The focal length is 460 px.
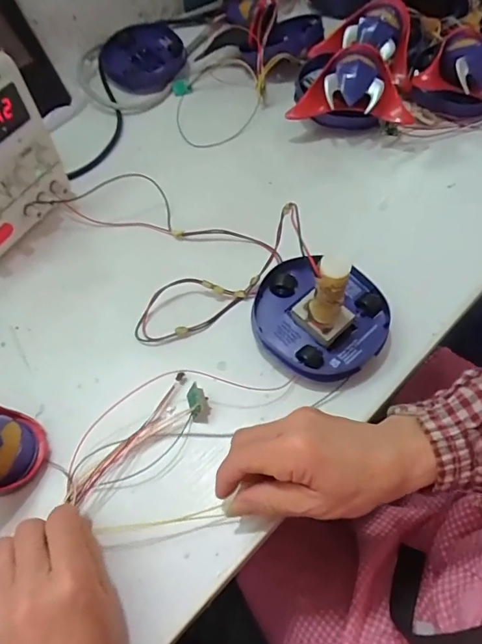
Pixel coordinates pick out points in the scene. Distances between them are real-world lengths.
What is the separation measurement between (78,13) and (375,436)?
0.625 meters

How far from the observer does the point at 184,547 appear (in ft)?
1.045

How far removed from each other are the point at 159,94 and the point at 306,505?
19.87 inches

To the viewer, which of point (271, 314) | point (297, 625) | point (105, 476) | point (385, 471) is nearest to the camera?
point (385, 471)

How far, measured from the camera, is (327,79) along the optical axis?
0.474 meters

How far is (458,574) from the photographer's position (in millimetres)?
376

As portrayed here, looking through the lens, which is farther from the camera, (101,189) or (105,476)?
(101,189)

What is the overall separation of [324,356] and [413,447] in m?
0.103

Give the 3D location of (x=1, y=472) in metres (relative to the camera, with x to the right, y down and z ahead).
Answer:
(-0.172, 0.108, 0.329)

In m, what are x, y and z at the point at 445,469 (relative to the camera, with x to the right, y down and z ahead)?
(0.125, 0.090, 0.281)

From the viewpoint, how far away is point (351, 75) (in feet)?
1.594

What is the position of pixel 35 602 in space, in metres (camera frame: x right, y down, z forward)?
(-0.110, 0.150, 0.246)

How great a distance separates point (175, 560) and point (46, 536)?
8.8cm

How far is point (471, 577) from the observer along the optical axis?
36.2 cm

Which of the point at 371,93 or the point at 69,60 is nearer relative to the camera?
the point at 371,93

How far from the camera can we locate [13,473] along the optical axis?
1.114ft

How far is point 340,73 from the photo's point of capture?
18.90 inches

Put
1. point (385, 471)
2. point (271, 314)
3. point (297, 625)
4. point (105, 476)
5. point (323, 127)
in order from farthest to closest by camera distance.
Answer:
point (323, 127)
point (297, 625)
point (271, 314)
point (105, 476)
point (385, 471)

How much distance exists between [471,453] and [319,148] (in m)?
0.372

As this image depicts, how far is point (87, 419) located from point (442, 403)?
0.878ft

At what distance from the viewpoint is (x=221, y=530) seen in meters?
0.323

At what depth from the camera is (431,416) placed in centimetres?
29.8

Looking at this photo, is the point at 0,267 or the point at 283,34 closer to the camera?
the point at 0,267
